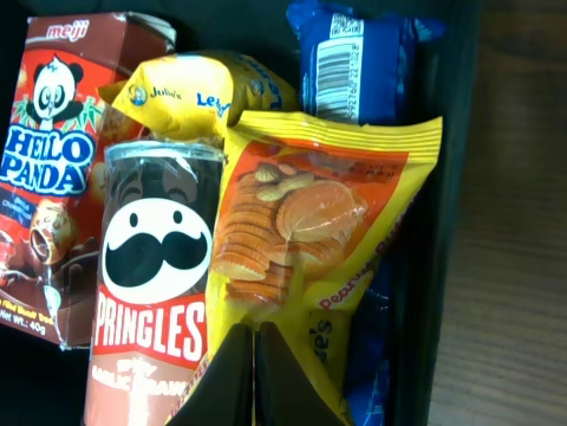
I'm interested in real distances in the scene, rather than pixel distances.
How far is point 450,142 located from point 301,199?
0.043 m

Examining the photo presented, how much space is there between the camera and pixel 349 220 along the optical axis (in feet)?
0.340

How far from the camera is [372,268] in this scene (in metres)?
0.111

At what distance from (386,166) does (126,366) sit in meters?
0.100

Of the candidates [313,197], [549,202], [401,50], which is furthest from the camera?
[549,202]

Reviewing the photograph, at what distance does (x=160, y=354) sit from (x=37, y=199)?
0.087 metres

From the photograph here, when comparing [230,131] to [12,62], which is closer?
[230,131]

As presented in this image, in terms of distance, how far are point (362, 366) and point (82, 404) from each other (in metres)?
0.114

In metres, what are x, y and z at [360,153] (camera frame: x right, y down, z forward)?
(0.022, -0.017, 0.111)

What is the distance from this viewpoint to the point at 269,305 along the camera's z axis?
3.92 inches

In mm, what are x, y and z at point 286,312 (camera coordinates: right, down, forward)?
(1, 26, 101)

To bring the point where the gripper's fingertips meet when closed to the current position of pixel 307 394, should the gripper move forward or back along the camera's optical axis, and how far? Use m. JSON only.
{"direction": "back", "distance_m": 0.030}

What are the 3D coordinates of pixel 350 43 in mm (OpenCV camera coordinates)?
(23, -60, 138)

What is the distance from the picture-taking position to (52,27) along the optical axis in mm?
158

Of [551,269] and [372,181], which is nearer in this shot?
[372,181]

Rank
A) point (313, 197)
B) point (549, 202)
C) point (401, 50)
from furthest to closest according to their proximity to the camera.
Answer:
point (549, 202)
point (401, 50)
point (313, 197)

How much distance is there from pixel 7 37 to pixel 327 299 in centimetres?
18.0

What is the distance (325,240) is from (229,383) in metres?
0.048

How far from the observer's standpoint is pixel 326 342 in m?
0.111

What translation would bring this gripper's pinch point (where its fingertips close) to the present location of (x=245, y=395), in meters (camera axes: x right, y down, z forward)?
(0.002, -0.003, -0.028)

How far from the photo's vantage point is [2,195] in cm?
16.0

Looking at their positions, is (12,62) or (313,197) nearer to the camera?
(313,197)

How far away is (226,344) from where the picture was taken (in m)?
0.080

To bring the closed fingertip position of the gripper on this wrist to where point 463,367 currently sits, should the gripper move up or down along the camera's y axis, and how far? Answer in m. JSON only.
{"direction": "down", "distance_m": 0.028}

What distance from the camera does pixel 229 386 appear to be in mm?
65

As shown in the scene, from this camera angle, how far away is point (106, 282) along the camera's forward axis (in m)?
0.126

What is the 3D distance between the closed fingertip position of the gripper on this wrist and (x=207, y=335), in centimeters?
2.1
